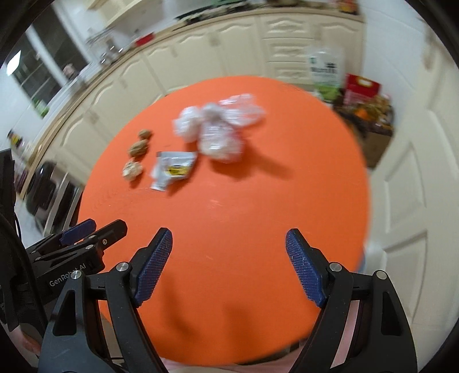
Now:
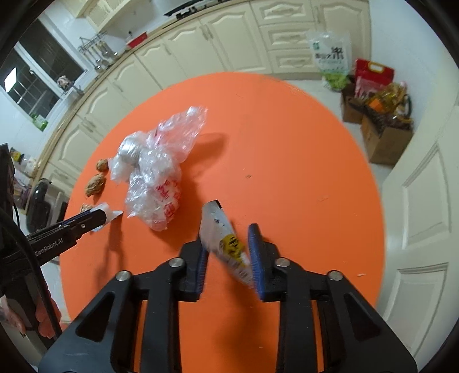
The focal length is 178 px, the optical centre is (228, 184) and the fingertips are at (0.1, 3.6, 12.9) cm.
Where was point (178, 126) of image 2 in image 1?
[240, 104]
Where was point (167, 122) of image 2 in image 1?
[231, 101]
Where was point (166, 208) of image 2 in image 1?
[239, 147]
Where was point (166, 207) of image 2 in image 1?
[242, 145]
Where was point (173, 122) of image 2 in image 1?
[237, 100]
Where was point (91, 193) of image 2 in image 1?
[135, 154]
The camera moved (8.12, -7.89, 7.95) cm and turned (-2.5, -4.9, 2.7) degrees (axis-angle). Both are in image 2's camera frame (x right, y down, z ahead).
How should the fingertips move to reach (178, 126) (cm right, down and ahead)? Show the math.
In image 1: (240, 104)
Lens distortion: small
Without the rotation = (240, 104) rotated by (2.5, 4.9, -2.7) degrees = (252, 93)
Shift in x = 252 - 178 = 74 px
Pixels from centre = 252 - 228 = 24 px
Depth = (focal length * move right - pixels from centre * move ahead) / shift = (178 * 8.12 - 24 * 7.95) / 74 = (1445.36 - 190.8) / 74 = 1254.56 / 74 = 17.0 cm
Right of the camera ≈ -5.0 cm
Down from the camera ≈ -5.9 cm
Offset = (right, down, depth) - fingertips = (-5.0, -5.9, 17.0) - (0.1, 3.6, 12.9) = (-5.1, -9.5, 4.1) cm
Is that point where the fingertips would close? no
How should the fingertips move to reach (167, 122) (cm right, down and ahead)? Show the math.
In image 1: (231, 101)
Lens distortion: too large to triangulate
Depth by eye ≈ 16.7 cm
Right of the camera ≈ -6.2 cm
Down from the camera ≈ -6.4 cm
Offset = (right, down, depth) - fingertips = (-6.2, -6.4, 16.7) - (0.1, 3.6, 12.9) = (-6.3, -10.0, 3.8) cm
Is that point where the fingertips would close? no
